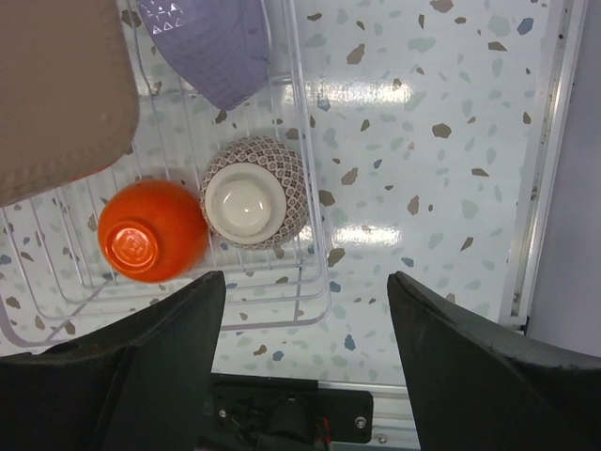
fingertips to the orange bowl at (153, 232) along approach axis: 13 cm
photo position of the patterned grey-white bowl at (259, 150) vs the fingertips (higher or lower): higher
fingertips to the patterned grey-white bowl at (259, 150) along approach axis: 19 cm
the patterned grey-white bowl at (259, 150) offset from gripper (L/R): left by 4 cm
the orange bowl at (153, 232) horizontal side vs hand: left
